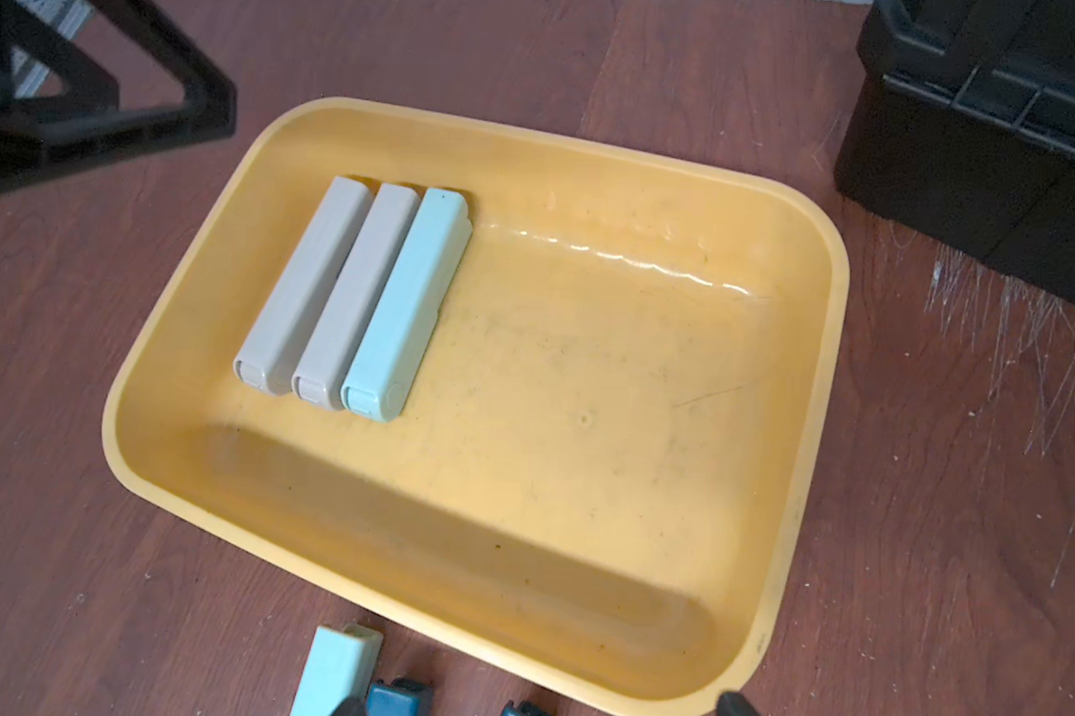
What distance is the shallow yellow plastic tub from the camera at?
31.3cm.
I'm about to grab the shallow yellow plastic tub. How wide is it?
25.3cm.
